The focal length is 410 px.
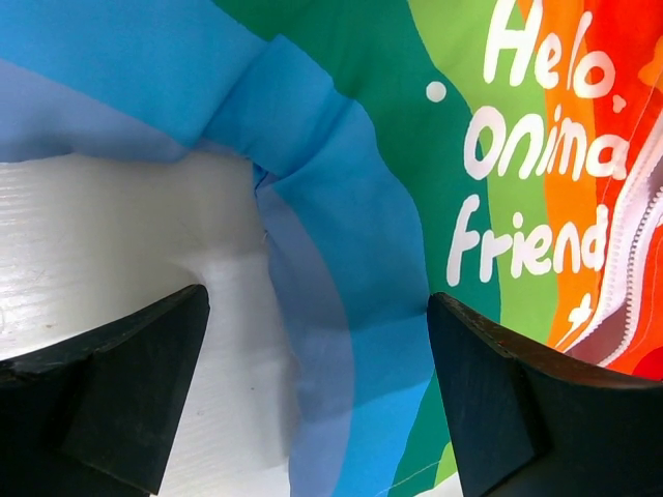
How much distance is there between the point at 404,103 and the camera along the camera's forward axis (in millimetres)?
136

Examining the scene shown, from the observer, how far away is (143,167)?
0.126m

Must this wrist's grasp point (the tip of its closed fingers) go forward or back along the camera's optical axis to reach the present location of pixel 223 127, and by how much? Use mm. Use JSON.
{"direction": "back", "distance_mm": 27}

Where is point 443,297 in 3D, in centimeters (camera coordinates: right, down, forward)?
(3.7, 1.5, 13.3)

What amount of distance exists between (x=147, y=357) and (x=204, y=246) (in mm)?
51

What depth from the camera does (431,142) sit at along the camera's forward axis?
0.476 feet

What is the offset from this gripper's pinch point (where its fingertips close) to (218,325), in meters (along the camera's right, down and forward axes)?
(-0.039, 0.013, 0.013)

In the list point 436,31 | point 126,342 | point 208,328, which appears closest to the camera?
point 126,342

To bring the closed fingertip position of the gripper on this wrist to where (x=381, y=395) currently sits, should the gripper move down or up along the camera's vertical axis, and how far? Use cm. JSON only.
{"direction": "down", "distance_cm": 4.2}

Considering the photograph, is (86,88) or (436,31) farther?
(436,31)

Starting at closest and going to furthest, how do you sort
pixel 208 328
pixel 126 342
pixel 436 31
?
pixel 126 342, pixel 436 31, pixel 208 328

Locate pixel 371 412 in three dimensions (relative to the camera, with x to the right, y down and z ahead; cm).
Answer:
(1.6, 6.6, 16.8)

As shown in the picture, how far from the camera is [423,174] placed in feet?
0.484

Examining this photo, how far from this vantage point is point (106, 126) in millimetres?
108

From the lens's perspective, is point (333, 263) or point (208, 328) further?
point (208, 328)

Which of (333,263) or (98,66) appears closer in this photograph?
(98,66)

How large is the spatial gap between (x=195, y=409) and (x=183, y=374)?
2.29 inches

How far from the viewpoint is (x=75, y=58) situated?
9.7 centimetres

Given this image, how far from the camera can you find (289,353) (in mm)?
185

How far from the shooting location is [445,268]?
0.550 ft

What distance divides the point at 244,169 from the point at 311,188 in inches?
1.00

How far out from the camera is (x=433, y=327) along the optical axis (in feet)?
0.457

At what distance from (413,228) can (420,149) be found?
0.092ft

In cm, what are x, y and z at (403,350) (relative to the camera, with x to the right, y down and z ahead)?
(2.9, 3.9, 16.2)

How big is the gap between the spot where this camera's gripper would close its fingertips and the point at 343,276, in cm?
1.5

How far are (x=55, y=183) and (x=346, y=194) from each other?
8.8 centimetres
